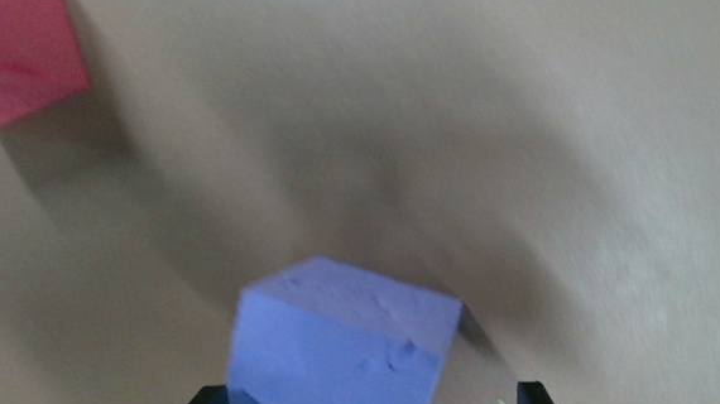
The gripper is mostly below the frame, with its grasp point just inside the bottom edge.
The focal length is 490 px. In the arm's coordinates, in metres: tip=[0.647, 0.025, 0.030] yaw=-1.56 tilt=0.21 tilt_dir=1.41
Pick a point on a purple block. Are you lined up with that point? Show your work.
Purple block: at (340, 392)
Going straight down, the gripper lands at: (375, 389)
Error right in the image ~ -0.002 m
Error up in the image ~ 0.012 m
Image right, in the arm's axes = (cos(yaw), sin(yaw)) = (cos(-1.56), sin(-1.56)) = (0.011, -1.000)
Image up, in the arm's axes = (-sin(yaw), cos(yaw)) = (1.000, 0.011)
Move = error right * image right + error up * image up = -0.002 * (0.011, -1.000) + 0.012 * (1.000, 0.011) = (0.012, 0.002) m
Goal = tip + move = (0.647, 0.025) + (0.012, 0.002) = (0.659, 0.027) m
Distance to move = sqrt(0.012**2 + 0.002**2) = 0.012 m
Lined up (within 0.02 m)? 0.012 < 0.02, so yes
